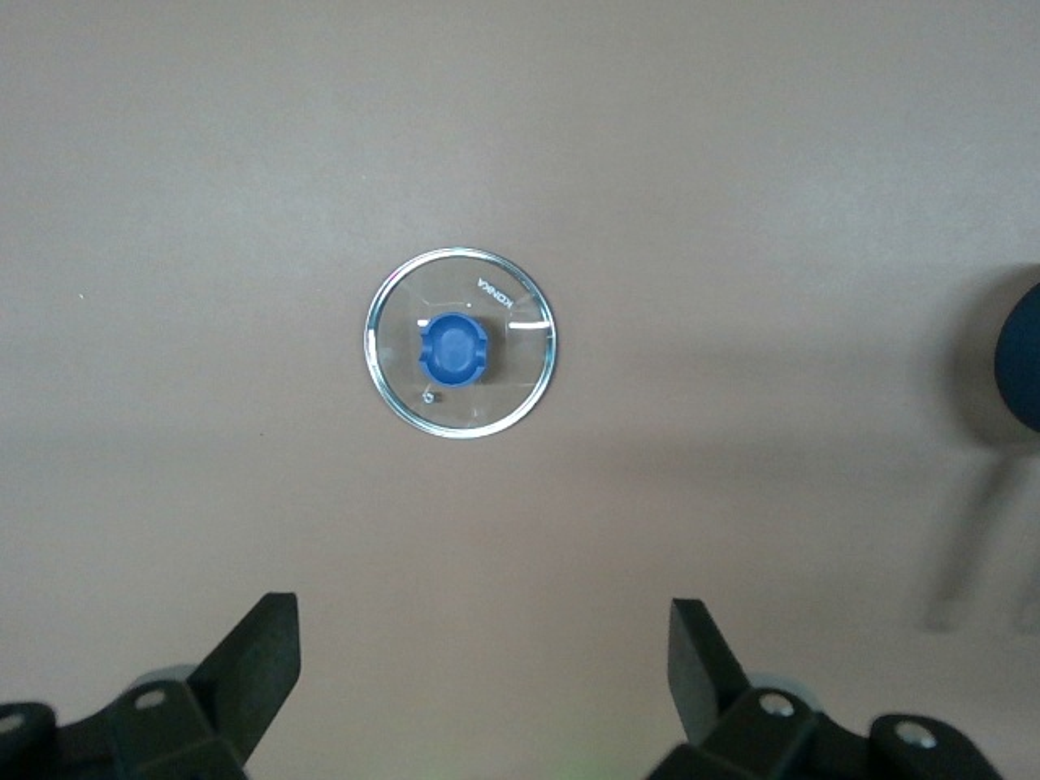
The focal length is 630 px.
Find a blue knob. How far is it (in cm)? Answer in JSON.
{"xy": [452, 358], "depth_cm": 52.4}
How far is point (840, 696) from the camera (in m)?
0.623
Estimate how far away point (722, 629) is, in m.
0.614
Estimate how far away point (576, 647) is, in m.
0.623
